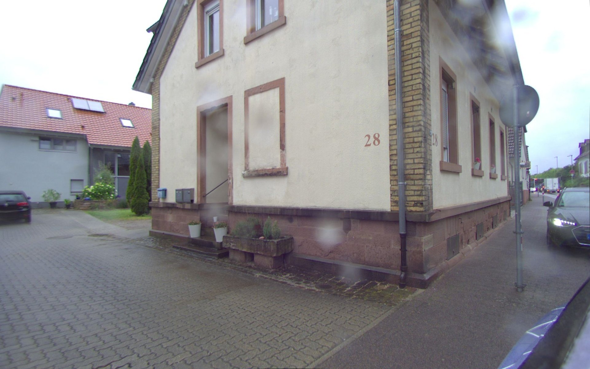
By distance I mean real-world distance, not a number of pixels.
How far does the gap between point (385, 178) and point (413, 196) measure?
545 millimetres

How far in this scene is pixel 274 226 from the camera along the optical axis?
20.8 ft

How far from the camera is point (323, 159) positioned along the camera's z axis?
19.5ft

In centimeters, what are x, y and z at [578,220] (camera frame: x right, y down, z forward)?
(597, 78, 634)

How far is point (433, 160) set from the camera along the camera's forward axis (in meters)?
5.13

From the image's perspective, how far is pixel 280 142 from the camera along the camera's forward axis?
6.72 meters

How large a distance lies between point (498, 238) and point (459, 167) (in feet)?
12.0

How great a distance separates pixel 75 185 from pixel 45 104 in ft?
24.4

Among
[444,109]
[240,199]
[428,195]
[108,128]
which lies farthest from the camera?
[108,128]

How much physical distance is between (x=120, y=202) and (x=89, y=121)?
385 inches

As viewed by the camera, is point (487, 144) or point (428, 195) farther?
point (487, 144)

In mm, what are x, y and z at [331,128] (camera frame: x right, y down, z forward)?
(776, -959, 5845)

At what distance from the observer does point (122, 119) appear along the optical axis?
2939cm

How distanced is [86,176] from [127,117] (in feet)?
24.2

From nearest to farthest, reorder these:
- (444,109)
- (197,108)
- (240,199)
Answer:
1. (444,109)
2. (240,199)
3. (197,108)

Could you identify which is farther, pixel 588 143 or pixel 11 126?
pixel 588 143

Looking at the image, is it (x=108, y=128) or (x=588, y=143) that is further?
(x=588, y=143)

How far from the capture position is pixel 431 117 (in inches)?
195

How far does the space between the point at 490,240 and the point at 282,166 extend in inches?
238

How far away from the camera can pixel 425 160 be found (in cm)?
470

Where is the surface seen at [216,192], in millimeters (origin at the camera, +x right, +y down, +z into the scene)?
(-2254, 317, 9185)

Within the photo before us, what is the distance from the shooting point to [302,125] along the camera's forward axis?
6327 mm

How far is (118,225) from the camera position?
13.6m
